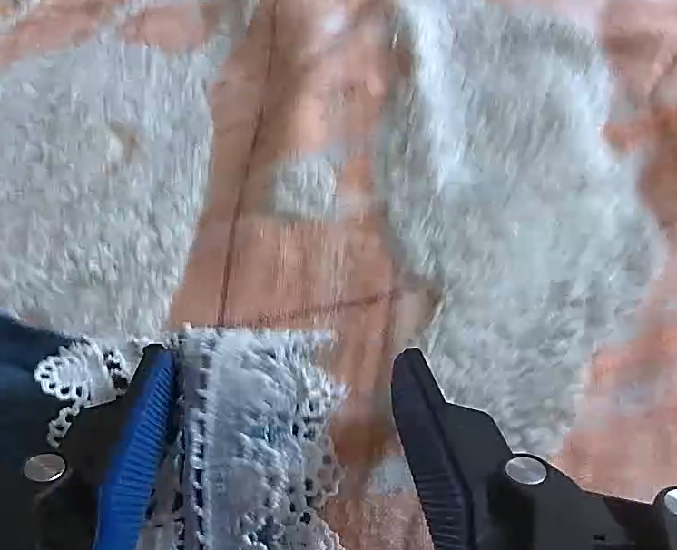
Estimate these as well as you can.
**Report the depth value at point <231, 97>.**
0.199 metres

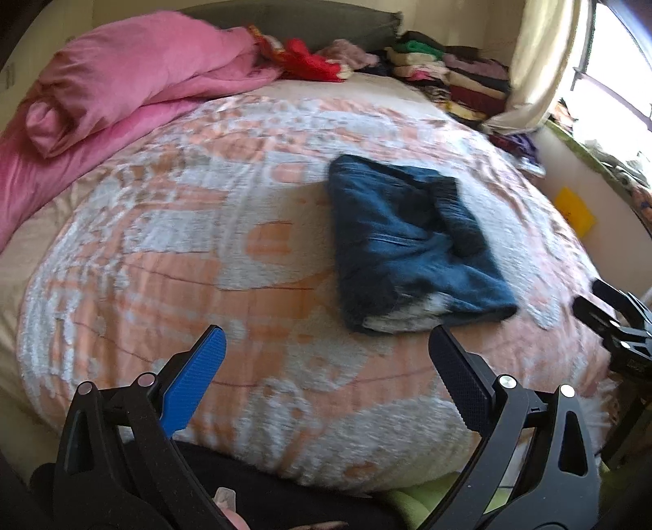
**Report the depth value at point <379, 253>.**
0.175 metres

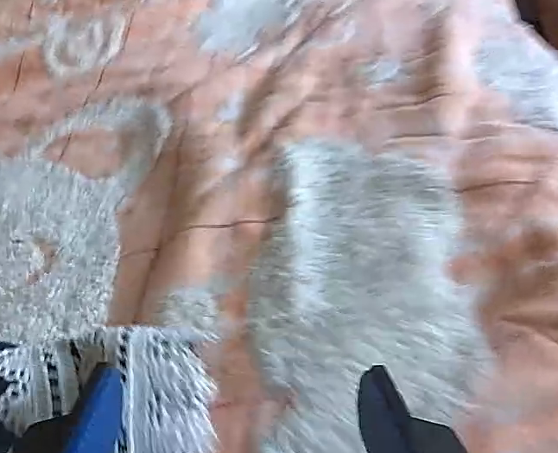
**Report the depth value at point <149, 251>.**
0.213 metres

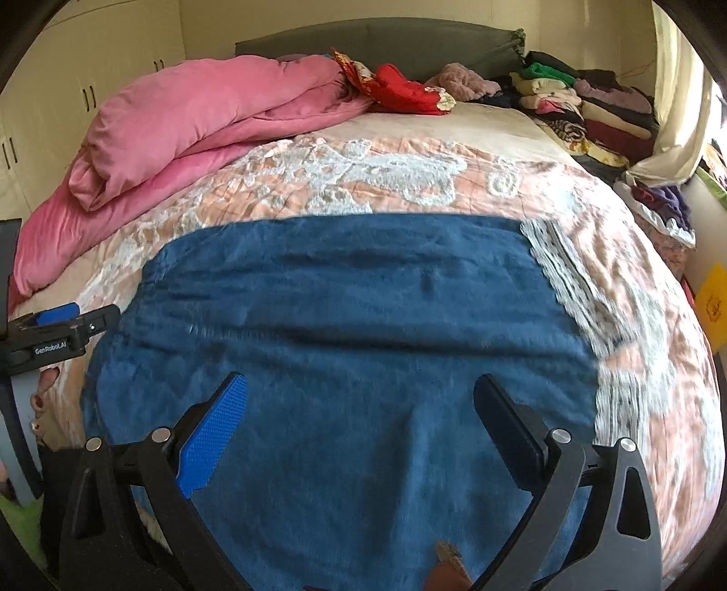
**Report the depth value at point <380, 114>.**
0.825 metres

